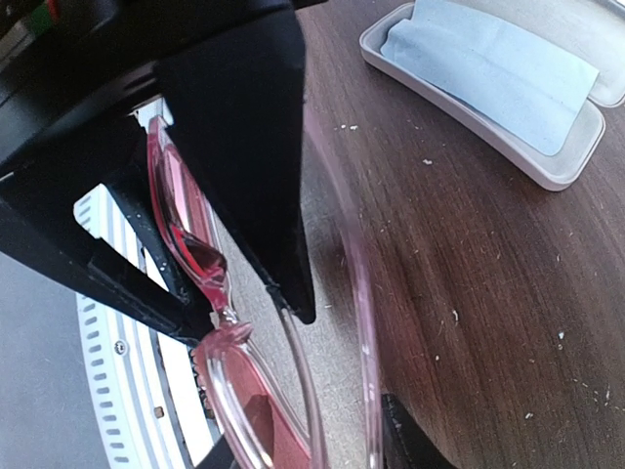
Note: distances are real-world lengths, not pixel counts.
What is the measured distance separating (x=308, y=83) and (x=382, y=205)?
10.7cm

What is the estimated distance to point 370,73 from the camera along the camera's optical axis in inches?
8.11

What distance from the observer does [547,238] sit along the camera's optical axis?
0.149 m

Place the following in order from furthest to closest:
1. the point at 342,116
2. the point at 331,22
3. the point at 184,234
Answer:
1. the point at 331,22
2. the point at 342,116
3. the point at 184,234

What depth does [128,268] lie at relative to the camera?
0.076m

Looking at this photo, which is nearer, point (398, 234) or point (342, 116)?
point (398, 234)

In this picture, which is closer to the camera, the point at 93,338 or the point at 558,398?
the point at 558,398

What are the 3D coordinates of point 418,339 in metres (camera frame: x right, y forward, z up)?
(0.051, 0.155, -0.054)

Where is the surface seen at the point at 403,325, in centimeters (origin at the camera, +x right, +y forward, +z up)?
(4.4, 15.9, -4.7)

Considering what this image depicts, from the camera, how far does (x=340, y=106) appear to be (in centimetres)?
20.5

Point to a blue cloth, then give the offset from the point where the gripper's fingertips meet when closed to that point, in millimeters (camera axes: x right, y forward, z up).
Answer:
[488, 68], offset (105, 79, 156)

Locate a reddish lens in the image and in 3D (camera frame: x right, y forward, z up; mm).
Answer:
(190, 245), at (-39, 97, -4)

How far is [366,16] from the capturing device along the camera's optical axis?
0.733 feet

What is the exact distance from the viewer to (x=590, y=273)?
136mm

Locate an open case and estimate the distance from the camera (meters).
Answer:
(547, 166), 0.153 meters

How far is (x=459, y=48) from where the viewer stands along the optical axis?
17.8cm

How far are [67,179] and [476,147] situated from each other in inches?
7.52

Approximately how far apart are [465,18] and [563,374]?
22.2 centimetres

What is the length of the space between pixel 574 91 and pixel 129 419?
363 millimetres

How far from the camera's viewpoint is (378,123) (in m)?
0.194
